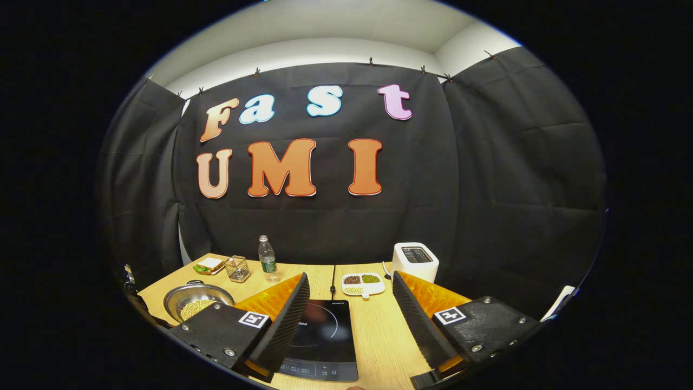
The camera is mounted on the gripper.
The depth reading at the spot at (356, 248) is 85 centimetres.
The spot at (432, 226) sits 85 centimetres from the camera.
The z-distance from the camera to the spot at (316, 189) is 82 centimetres.
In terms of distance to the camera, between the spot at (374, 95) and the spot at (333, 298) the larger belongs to the spot at (374, 95).
